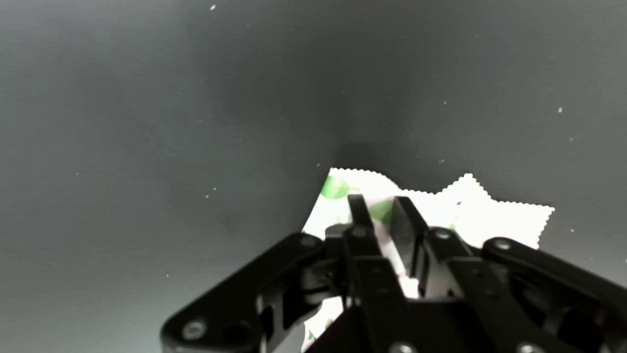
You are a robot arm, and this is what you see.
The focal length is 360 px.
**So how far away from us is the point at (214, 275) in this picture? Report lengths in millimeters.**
231 mm

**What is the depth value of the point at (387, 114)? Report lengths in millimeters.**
171 mm

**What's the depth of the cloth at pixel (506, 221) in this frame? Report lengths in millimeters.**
190 mm

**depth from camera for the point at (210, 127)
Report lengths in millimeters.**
181 mm

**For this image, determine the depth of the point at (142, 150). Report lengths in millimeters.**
190 mm

